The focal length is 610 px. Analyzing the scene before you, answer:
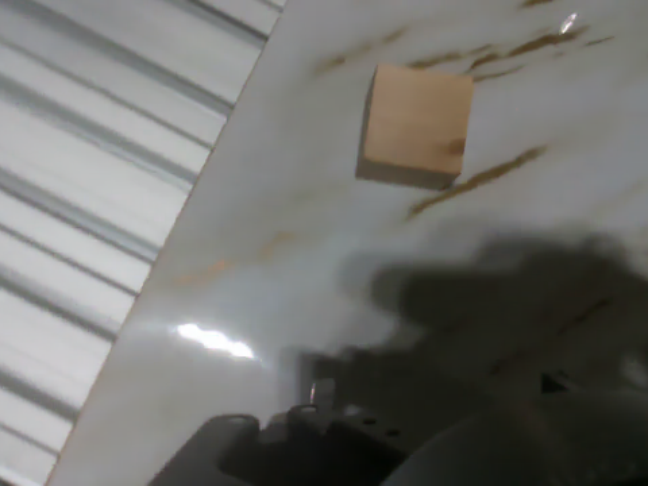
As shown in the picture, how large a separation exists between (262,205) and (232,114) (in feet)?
0.184

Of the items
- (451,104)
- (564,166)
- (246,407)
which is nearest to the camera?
(451,104)

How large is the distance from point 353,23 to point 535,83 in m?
0.114

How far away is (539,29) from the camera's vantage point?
0.365 m

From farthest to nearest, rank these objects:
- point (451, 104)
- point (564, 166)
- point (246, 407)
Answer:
point (564, 166) > point (246, 407) > point (451, 104)

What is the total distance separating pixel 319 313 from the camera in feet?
1.118

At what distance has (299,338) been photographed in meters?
0.339

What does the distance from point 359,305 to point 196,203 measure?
109mm

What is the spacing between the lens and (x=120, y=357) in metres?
0.334

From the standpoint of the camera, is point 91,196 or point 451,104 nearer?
point 451,104

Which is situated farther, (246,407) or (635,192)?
(635,192)

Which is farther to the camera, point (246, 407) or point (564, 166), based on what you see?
point (564, 166)

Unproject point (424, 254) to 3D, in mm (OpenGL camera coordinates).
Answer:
(58, -7, -347)

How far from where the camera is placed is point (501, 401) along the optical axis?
13.40 inches

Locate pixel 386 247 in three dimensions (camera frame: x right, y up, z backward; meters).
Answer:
(0.036, -0.003, -0.347)

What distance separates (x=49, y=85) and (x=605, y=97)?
323mm

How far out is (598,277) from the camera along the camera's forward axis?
0.351 metres

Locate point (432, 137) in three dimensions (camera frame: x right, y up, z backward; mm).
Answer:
(55, 53, -306)

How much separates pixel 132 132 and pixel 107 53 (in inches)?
1.92

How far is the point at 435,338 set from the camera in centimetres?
34.2

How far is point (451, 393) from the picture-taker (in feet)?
1.113

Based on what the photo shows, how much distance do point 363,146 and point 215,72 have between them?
108mm

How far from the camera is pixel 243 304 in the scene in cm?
34.0
